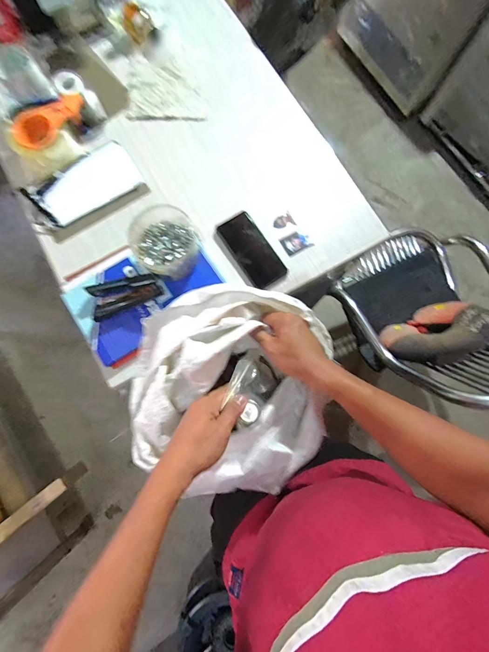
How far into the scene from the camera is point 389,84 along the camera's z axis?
163.8cm

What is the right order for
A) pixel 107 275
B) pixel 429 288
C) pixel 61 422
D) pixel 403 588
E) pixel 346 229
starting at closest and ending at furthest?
1. pixel 403 588
2. pixel 107 275
3. pixel 346 229
4. pixel 429 288
5. pixel 61 422

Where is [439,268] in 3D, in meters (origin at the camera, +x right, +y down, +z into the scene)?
(0.743, -0.221, 1.144)

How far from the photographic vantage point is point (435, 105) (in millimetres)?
1552

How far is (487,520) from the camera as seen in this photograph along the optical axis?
0.332 m

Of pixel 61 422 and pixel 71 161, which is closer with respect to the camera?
pixel 71 161

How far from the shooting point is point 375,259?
3.779ft

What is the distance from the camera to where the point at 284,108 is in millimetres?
683

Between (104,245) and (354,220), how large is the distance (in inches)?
21.12

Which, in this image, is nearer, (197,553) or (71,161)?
(71,161)

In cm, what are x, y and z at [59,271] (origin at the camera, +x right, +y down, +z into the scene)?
(-37.4, -11.1, 61.0)

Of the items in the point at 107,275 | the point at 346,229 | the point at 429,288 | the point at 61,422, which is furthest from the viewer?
the point at 61,422

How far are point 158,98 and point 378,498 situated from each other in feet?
2.880

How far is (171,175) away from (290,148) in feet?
0.898

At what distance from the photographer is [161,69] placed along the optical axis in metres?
0.706

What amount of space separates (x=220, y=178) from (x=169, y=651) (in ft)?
6.030

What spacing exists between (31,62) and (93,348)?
59.9 centimetres

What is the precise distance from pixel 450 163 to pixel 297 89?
1048 mm

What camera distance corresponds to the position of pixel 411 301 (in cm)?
114.9

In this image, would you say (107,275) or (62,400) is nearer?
(107,275)

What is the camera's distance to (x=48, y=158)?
64.4 cm

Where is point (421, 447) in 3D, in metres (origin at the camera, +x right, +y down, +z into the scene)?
(0.213, 0.146, 0.362)

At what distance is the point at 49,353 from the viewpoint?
60.11 inches
